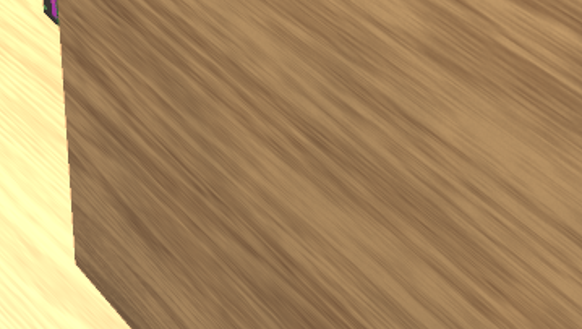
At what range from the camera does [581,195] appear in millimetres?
245

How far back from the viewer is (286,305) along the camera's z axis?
389 millimetres

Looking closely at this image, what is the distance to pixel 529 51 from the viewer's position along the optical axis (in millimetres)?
237

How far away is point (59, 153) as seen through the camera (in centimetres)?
66.4

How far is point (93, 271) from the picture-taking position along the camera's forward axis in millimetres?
570
